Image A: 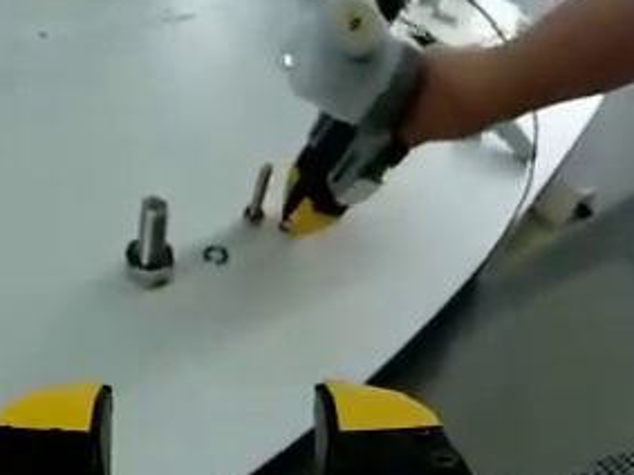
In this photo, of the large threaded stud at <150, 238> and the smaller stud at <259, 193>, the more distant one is the smaller stud.
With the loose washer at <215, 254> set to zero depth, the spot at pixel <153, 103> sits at 12.3 centimetres.
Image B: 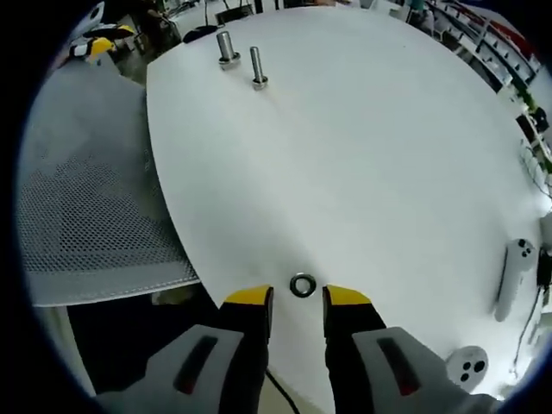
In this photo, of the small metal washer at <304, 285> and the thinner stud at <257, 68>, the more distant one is the thinner stud.
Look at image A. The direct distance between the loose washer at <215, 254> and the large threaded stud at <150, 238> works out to 7.4 centimetres.
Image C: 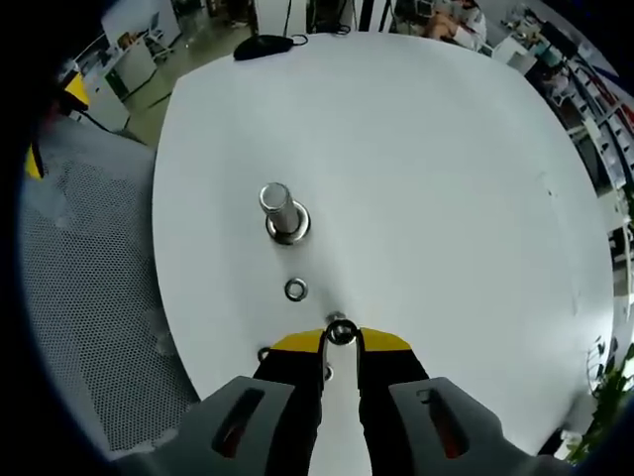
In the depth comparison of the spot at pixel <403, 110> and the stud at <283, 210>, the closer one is the stud at <283, 210>.
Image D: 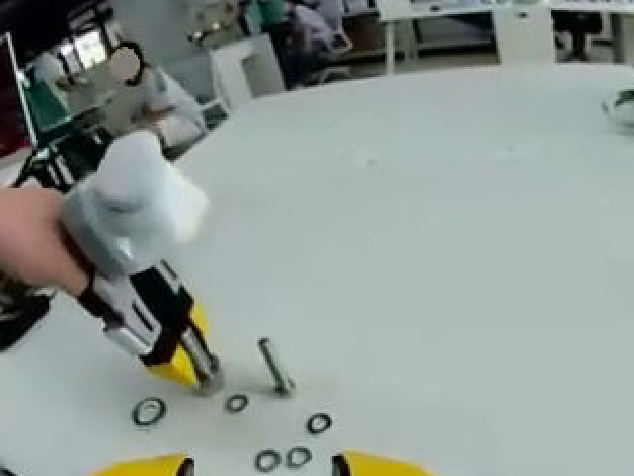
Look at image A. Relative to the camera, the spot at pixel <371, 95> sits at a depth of 27.7 centimetres.
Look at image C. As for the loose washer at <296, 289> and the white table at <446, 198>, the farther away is the white table.
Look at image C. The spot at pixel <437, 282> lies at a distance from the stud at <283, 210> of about 15.2 centimetres.
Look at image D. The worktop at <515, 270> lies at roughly 38.8 centimetres from the camera.
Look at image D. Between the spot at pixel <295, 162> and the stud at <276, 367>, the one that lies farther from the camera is the spot at pixel <295, 162>.
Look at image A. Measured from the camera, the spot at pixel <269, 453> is 27.8 centimetres away.
